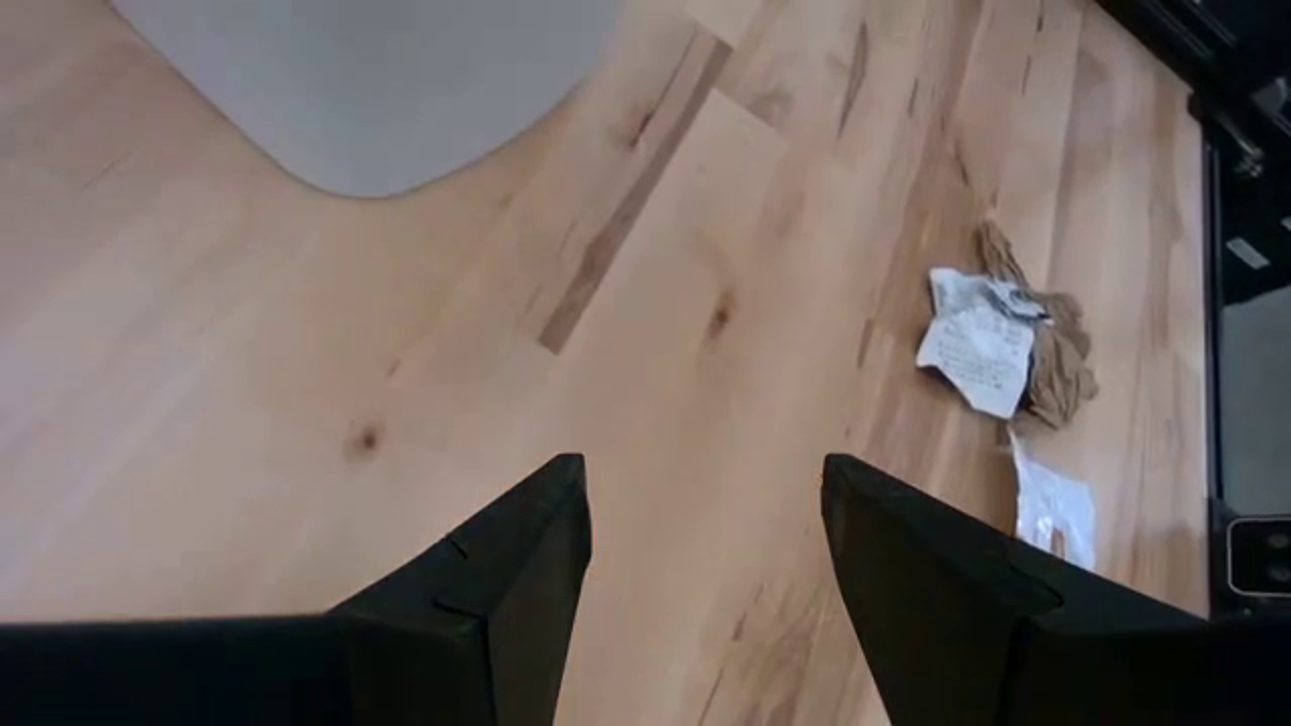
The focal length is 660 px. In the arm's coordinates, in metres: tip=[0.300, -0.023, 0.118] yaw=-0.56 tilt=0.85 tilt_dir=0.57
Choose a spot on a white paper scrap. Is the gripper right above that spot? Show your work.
White paper scrap: at (979, 341)
Going straight down, the gripper lands at: (519, 560)
Offset right in the picture ≈ 0.208 m
Offset up in the picture ≈ 0.108 m
Picture right, in the arm's axes = (cos(yaw), sin(yaw)) = (cos(-0.56), sin(-0.56)) = (0.847, -0.531)
Picture up, in the arm's axes = (-sin(yaw), cos(yaw)) = (0.531, 0.847)
Move = offset right * picture right + offset up * picture up = 0.208 * (0.847, -0.531) + 0.108 * (0.531, 0.847) = (0.234, -0.019) m
New position = tip + move = (0.300, -0.023) + (0.234, -0.019) = (0.534, -0.042) m
Distance to move = sqrt(0.234^2 + (-0.019)^2) = 0.235 m
Lined up (within 0.02 m)? 0.235 >= 0.02, so no
